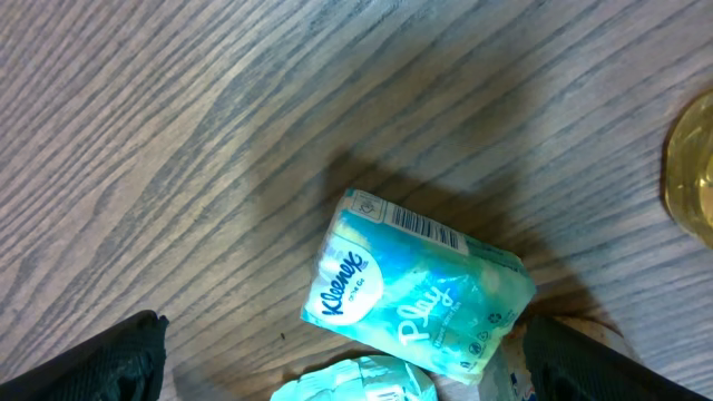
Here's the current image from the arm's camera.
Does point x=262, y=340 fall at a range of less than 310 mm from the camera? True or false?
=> True
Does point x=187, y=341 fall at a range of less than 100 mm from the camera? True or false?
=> False
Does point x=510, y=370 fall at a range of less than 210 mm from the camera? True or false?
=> True
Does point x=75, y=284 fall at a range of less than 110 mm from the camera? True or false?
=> False
